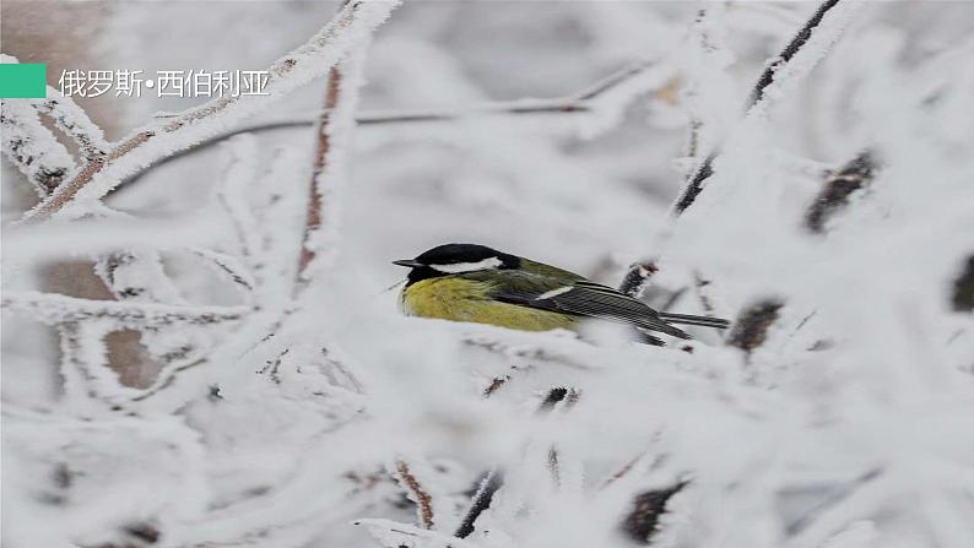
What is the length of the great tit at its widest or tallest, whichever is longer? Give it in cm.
Lengthwise, the great tit comes in at around 13.5 centimetres.
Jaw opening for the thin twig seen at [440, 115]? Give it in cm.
Width-wise, the thin twig seen at [440, 115] comes in at 0.5 centimetres.
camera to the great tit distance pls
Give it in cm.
Relative to the camera, the great tit sits at a depth of 60.4 centimetres.
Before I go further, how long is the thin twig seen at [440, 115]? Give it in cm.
The estimate for the length of the thin twig seen at [440, 115] is 23.0 centimetres.
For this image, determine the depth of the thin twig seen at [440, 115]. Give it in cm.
The distance between the camera and the thin twig seen at [440, 115] comes out to 62.4 centimetres.
